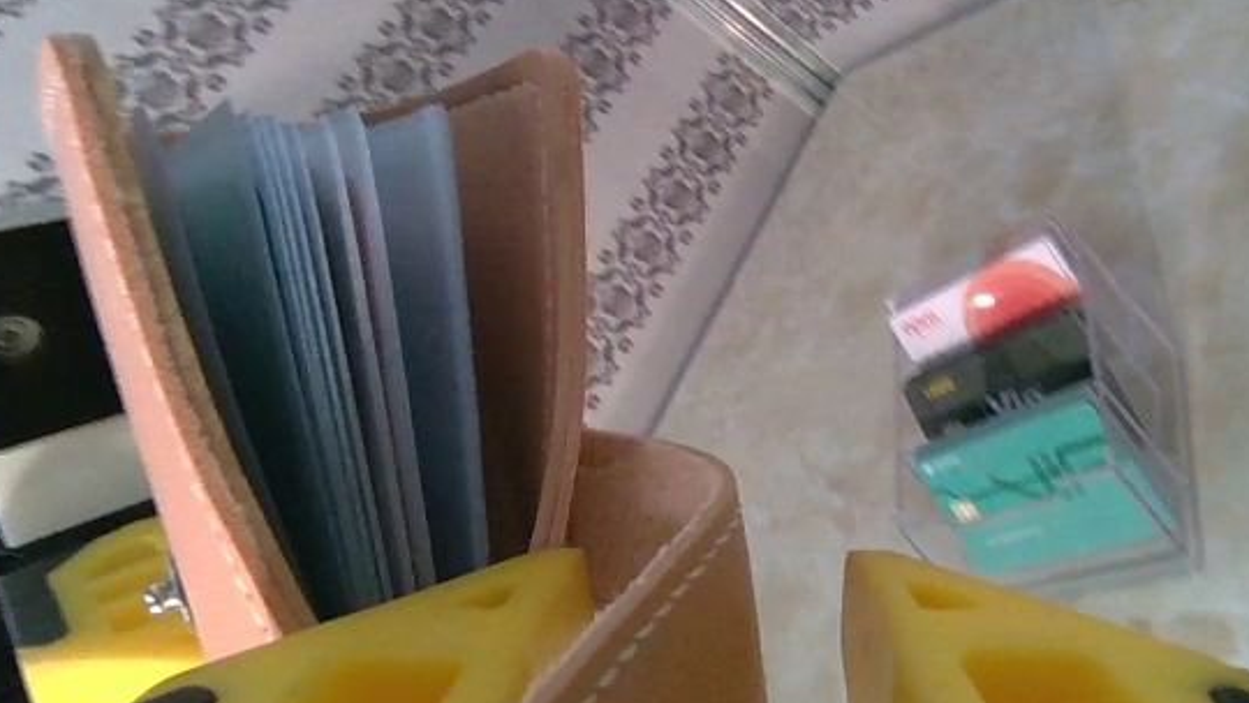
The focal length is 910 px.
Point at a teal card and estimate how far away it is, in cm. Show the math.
Location: (1039, 491)
Edges: (1016, 422), (1068, 558)
Size in the image = sqrt((1068 - 1016)^2 + (558 - 422)^2) = 146 px
True size ≈ 5.8 cm
Distance = focal length * true size / size in the image = 910 * 5.8 / 146 = 36.2 cm
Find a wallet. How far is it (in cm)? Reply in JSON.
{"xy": [658, 683], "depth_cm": 7.8}
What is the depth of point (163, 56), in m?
0.698
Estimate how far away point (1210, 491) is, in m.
0.323
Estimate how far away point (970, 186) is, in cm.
57.7
